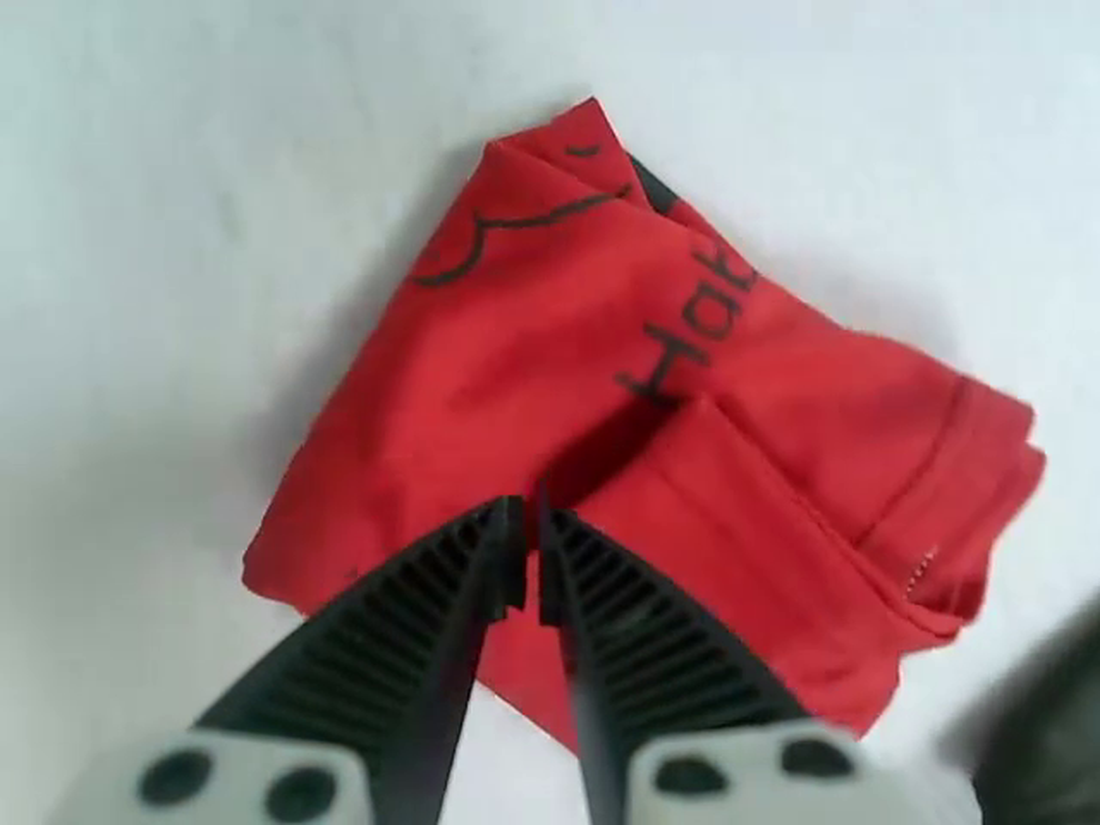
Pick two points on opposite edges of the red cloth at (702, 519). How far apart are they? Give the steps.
True span ~ 15.0 cm
Edge pixels: (383, 320), (911, 649)
Span in the image = sqrt((911 - 383)**2 + (649 - 320)**2) = 622 px
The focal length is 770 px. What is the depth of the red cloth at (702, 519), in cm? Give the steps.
Distance = focal length * true span / span in the image = 770 * 15.0 / 622 = 18.6 cm
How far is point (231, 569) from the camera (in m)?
0.21
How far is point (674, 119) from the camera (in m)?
0.21
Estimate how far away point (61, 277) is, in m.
0.20
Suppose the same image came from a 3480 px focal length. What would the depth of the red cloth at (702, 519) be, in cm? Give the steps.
Distance = focal length * true span / span in the image = 3480 * 15.0 / 622 = 83.9 cm
